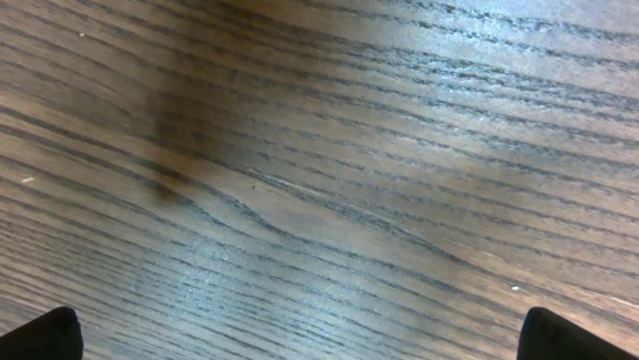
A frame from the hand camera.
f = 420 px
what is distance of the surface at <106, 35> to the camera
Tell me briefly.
The camera is 10.2 centimeters from the surface at <106, 35>.
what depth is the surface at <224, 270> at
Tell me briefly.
Maybe 12.5 centimeters.
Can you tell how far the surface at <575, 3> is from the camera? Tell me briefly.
Somewhere near 9.9 centimeters.
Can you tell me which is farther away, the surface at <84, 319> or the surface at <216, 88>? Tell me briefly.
That would be the surface at <84, 319>.
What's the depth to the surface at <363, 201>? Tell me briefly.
That's 11.7 centimeters.
